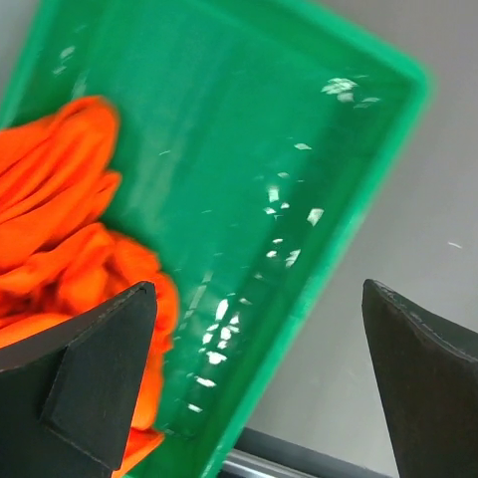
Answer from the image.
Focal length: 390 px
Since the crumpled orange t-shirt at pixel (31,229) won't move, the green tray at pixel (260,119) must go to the left in the image to meet it.
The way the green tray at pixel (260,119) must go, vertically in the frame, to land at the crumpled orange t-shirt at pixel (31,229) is down.
